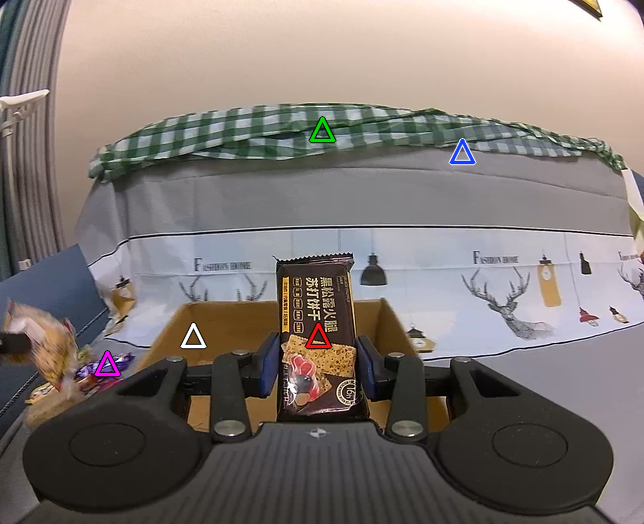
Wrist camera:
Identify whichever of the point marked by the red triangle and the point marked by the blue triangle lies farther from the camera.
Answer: The point marked by the blue triangle.
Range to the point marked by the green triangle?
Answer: 0.594 m.
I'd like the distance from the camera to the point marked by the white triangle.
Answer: 0.392 m.
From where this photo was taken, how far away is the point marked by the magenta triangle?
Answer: 0.390 m.
